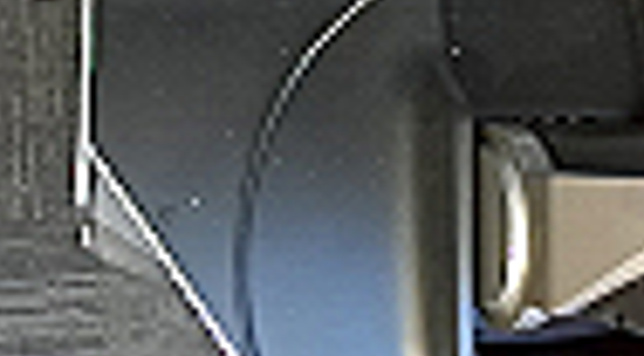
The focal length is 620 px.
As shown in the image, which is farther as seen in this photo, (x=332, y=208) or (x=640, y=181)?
(x=332, y=208)

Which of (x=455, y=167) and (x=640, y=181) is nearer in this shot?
(x=640, y=181)

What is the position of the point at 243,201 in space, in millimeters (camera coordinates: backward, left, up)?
(-391, 47, -15)

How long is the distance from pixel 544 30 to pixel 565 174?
20.6 centimetres

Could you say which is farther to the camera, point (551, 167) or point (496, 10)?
point (496, 10)

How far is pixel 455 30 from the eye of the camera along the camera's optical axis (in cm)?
45.0

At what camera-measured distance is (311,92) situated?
402 mm

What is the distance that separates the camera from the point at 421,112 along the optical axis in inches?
16.03

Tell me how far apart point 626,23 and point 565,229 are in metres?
0.271

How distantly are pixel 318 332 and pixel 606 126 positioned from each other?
0.735 feet

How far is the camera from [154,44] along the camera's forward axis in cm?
39.0

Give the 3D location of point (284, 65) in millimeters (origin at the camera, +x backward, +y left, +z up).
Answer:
(-401, 23, 73)

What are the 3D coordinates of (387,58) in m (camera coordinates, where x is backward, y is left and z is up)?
(-0.411, -0.045, 0.081)

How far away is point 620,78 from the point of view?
464 millimetres

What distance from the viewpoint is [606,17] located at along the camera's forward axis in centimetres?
47.2

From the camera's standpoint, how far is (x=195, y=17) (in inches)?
15.56

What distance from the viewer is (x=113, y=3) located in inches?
15.31

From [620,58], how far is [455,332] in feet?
0.868

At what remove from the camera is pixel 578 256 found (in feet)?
0.937

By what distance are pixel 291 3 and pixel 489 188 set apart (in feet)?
0.580

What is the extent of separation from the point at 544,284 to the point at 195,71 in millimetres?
243
